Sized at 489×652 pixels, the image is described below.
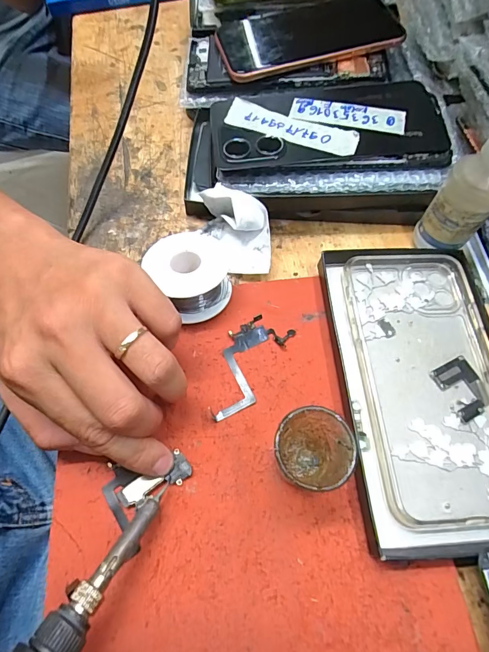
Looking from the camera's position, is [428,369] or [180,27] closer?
[428,369]

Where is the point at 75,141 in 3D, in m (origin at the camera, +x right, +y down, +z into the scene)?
(-0.145, -0.159, 0.327)

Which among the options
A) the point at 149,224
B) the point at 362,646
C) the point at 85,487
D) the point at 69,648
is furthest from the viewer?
the point at 149,224

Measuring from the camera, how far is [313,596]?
0.643 feet

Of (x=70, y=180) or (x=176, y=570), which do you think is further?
(x=70, y=180)

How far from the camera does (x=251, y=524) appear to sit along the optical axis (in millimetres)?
209

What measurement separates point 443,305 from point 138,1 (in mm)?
432

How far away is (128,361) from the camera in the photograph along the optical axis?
18.2 centimetres

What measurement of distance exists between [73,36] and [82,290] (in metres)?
0.359

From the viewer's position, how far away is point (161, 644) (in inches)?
7.37

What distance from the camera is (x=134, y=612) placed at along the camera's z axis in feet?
0.628

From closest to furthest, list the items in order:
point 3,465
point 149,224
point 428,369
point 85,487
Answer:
point 85,487, point 428,369, point 149,224, point 3,465

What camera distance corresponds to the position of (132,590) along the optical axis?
0.195 meters

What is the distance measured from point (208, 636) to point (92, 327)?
0.514 ft

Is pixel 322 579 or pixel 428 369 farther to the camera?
pixel 428 369

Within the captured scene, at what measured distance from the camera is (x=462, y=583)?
20.4cm

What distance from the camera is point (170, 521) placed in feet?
0.682

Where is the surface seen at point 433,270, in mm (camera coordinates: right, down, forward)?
(130, -38, 273)

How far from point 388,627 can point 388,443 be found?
0.085 m

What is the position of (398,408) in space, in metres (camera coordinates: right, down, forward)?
(0.089, 0.048, 0.232)

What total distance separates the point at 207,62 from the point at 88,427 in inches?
12.27

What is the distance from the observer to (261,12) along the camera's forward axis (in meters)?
0.338

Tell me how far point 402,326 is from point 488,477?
3.73 inches
